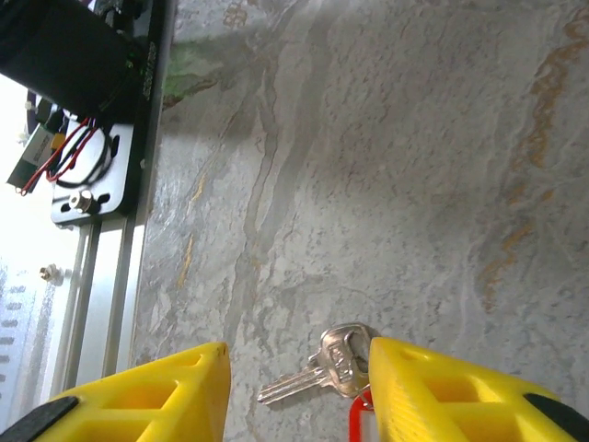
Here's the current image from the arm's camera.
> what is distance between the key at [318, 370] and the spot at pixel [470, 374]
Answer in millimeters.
Best guess: 79 mm.
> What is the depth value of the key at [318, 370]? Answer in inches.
It's 5.5 in away.
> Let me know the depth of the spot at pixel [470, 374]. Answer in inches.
That's 2.8 in.
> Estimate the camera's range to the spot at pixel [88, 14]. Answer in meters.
That's 0.200 m.
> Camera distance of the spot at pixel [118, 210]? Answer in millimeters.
The camera is 208 mm from the spot at pixel [118, 210].
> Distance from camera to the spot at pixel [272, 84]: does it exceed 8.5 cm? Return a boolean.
true
